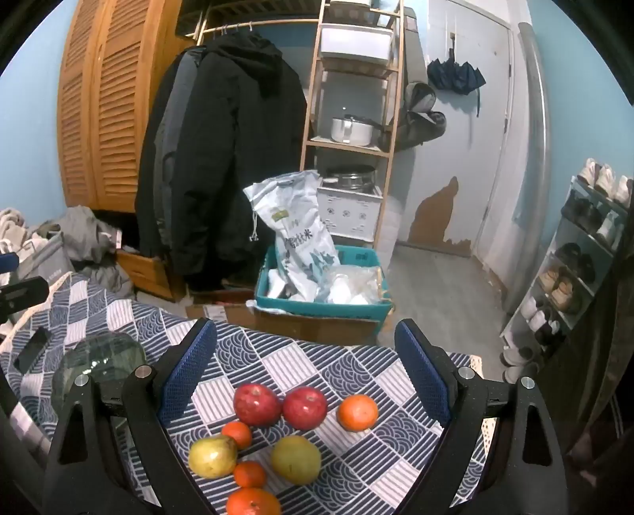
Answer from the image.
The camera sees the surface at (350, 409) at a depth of 31 centimeters.
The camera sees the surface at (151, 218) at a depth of 67 centimeters.
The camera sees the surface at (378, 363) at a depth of 41 centimeters.
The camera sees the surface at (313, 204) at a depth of 70 centimeters.
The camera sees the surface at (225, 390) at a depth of 35 centimeters.
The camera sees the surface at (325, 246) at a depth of 74 centimeters.
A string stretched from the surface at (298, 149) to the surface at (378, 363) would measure 69 centimeters.
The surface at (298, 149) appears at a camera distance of 78 centimeters.
